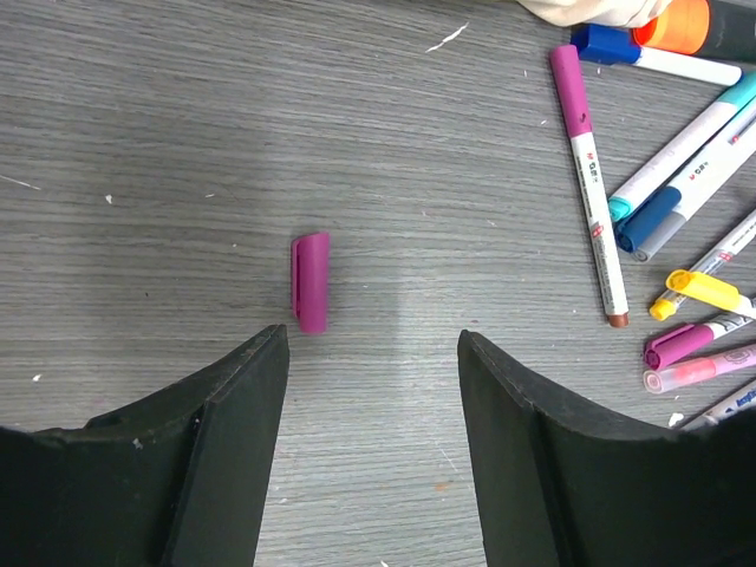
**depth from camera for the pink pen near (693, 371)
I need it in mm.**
That's 252 mm.

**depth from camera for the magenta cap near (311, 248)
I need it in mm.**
That's 188 mm.

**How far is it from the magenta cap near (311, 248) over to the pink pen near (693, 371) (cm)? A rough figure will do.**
Best guess: 22 cm.

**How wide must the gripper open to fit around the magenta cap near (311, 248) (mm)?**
15 mm, roughly.

